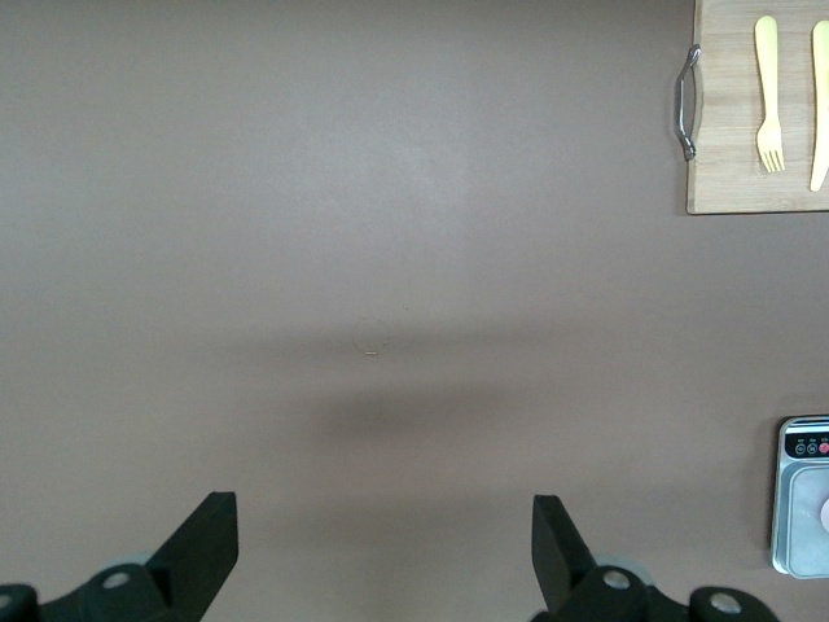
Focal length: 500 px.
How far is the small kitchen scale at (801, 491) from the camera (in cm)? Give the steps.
True size ≈ 20.0 cm
Edge pixels: (800, 417), (800, 578)
Size in the image = 578 - 417 = 161 px
Depth = focal length × true size / size in the image = 500 × 20.0 / 161 = 62.1 cm
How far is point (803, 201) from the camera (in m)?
0.57
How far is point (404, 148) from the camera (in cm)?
54.6
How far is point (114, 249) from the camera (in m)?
0.55
